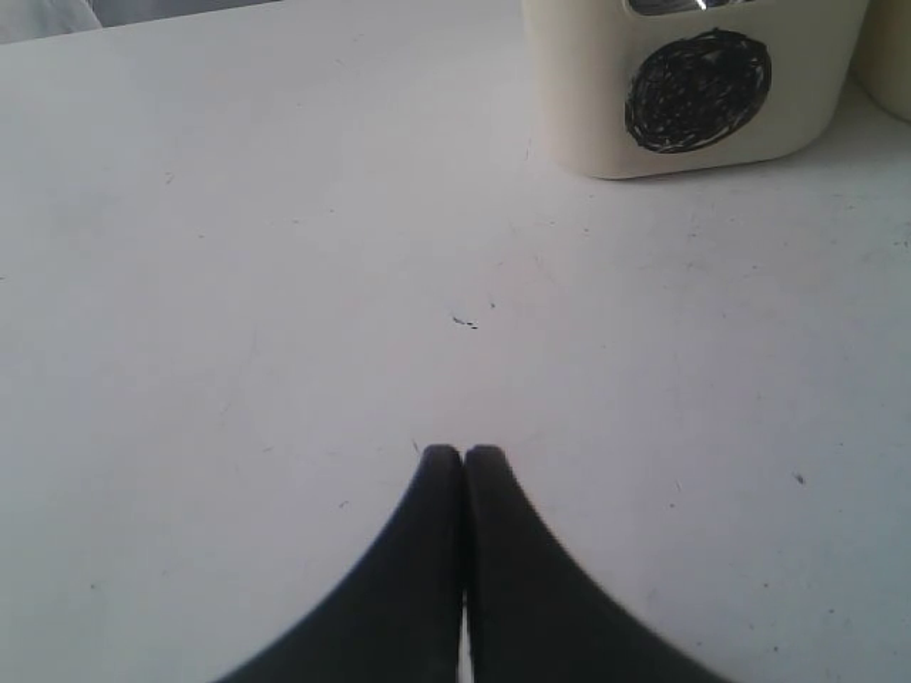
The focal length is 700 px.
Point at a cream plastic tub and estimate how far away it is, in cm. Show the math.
Position in the image: (649, 93)
Endpoints: (538, 88), (840, 88)
Size in the image = 840 - 538 = 302 px
Real size: about 14.5 cm
Depth = focal length * real size / size in the image = 700 * 14.5 / 302 = 33.6 cm
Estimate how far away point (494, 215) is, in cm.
37.4
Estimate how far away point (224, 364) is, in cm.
32.4
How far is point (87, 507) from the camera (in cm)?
27.7
